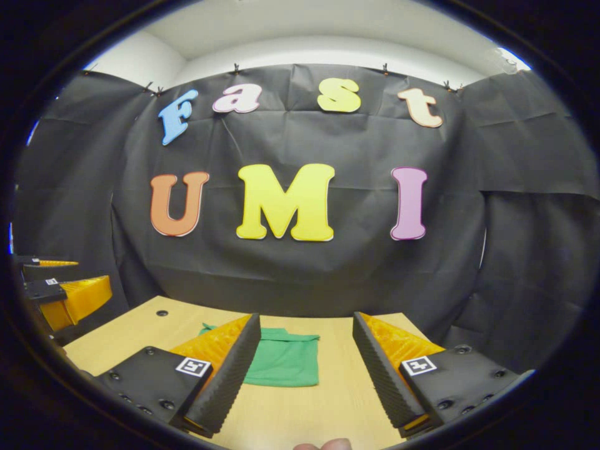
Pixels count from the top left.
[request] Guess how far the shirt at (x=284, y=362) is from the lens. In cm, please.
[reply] 43.2 centimeters.
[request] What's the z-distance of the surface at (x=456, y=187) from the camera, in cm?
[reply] 64.8 centimeters.
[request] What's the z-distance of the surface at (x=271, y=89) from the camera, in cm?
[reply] 69.3 centimeters.
